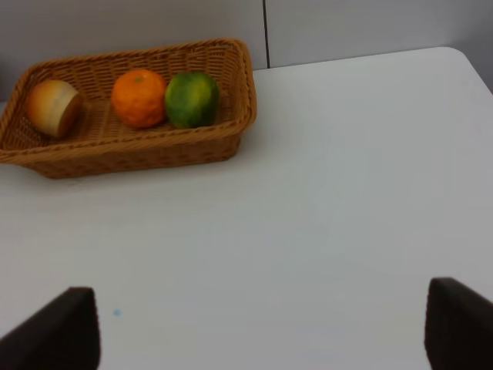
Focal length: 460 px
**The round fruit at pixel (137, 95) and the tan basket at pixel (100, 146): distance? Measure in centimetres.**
Approximately 9.6 cm.

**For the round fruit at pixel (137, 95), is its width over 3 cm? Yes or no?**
Yes.

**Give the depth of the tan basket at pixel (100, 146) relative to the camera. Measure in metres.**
About 0.501 m.

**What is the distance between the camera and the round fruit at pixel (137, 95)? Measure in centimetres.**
Roughly 56.6 cm.

